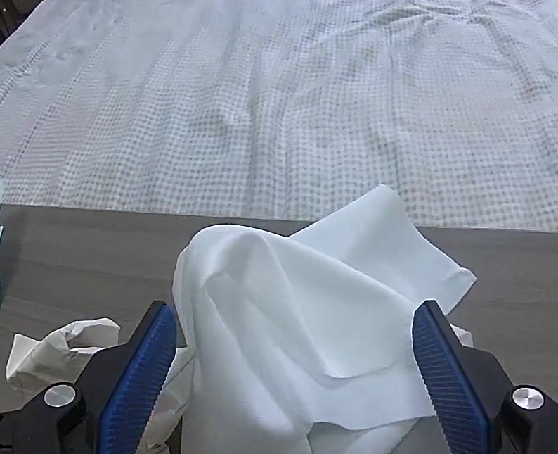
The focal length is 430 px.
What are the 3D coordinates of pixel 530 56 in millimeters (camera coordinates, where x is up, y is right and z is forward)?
(186, 277, 393)

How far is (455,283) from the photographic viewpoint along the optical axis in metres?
0.160

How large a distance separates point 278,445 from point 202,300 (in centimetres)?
5.0

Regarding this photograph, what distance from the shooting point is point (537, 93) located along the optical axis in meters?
0.355

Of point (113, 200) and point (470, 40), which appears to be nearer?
point (113, 200)

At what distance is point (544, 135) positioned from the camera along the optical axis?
322 mm

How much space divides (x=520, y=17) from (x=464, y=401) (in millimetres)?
549

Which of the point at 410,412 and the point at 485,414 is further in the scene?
the point at 410,412

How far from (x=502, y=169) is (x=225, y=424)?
0.292m

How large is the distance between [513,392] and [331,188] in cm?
26.0

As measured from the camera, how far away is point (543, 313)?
0.147 meters

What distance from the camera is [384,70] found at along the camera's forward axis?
405 millimetres

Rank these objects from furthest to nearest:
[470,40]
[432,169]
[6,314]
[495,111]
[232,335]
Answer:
[470,40] → [495,111] → [432,169] → [6,314] → [232,335]

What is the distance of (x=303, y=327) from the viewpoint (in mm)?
136

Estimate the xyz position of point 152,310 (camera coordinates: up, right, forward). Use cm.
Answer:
(-2.2, -3.3, 10.8)

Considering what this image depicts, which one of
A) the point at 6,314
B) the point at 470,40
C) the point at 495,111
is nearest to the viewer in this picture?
the point at 6,314

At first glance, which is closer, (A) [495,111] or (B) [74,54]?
(A) [495,111]

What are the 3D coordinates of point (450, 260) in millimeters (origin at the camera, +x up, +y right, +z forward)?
(-14, 70, 167)

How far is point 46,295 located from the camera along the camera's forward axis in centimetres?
19.3

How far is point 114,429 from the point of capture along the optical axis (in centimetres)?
7.2

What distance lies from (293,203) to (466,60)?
0.253 meters

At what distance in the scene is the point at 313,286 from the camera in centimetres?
14.3

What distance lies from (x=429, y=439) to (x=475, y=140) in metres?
0.275
